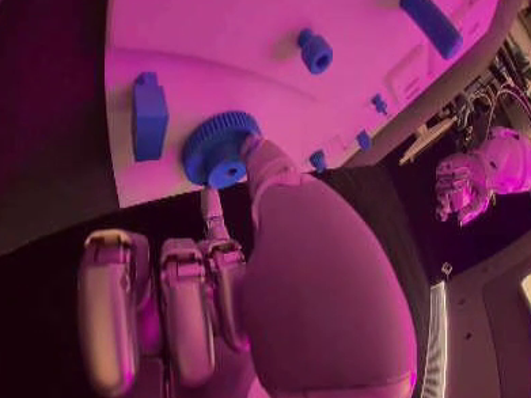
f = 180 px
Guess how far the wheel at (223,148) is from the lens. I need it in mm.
113 mm or so.

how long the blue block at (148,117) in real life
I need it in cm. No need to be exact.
That's around 3 cm.

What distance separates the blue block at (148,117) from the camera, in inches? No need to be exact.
2 in or so.

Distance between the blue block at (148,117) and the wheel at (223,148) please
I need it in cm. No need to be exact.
Looks like 6 cm.

